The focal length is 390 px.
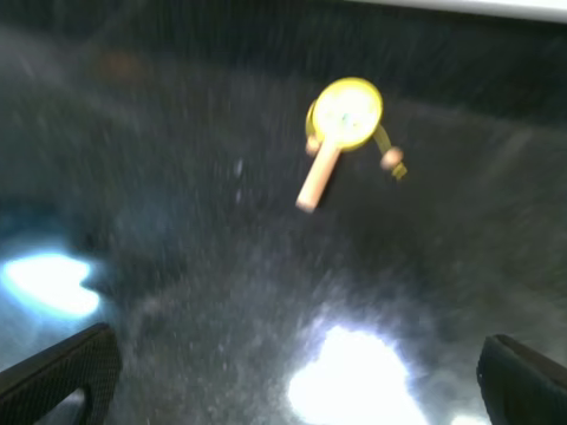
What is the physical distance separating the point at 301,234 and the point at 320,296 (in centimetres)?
5.0

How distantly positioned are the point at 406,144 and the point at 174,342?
0.799 feet

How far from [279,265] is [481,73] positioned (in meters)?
0.208

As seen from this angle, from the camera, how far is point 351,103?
302 millimetres

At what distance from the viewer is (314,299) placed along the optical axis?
289mm

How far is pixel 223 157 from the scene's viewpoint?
1.095ft

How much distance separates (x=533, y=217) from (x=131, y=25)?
39.3 cm

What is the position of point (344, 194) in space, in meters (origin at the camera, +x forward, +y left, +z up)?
(0.296, -0.047, 0.014)

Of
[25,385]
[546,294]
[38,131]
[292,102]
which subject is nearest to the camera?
[25,385]

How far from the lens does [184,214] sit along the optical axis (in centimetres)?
33.6

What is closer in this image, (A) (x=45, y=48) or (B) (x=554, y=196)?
(B) (x=554, y=196)

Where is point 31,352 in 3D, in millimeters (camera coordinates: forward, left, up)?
(361, 229, -128)

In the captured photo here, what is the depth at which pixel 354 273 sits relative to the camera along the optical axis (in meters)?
0.283

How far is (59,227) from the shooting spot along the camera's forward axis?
14.76 inches

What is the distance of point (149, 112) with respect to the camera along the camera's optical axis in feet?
1.200

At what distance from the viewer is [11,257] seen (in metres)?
0.387

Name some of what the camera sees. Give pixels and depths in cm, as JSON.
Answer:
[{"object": "rattle drum", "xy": [341, 118], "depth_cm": 30.1}]

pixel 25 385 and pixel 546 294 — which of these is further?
pixel 546 294
